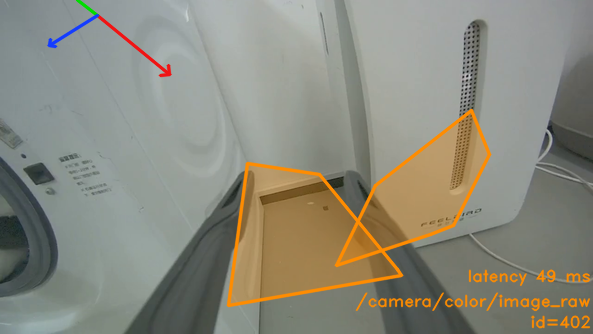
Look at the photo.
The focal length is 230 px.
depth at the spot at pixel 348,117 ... 445 millimetres
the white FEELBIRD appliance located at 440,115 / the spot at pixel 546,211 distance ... 510 millimetres
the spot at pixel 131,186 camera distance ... 234 millimetres
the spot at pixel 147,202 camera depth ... 249 millimetres
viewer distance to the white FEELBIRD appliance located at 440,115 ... 384 millimetres
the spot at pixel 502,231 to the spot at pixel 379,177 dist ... 415 millimetres
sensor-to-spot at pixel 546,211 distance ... 576 millimetres
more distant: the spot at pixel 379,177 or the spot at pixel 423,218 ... The spot at pixel 423,218
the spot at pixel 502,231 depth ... 563 millimetres
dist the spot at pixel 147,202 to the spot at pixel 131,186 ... 26 millimetres
